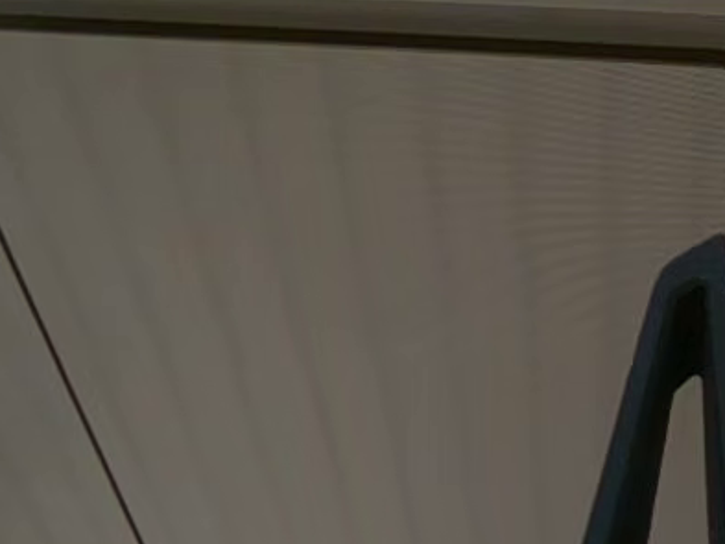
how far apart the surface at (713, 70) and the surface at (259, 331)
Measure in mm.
Around 316 millimetres.
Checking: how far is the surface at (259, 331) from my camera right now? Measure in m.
Around 0.729 metres.
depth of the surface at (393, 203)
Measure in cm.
Around 64.0 centimetres.
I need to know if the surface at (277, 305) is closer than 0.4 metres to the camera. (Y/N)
N.
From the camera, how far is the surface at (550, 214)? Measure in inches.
Around 24.2 inches.
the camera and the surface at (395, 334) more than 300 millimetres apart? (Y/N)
Y.
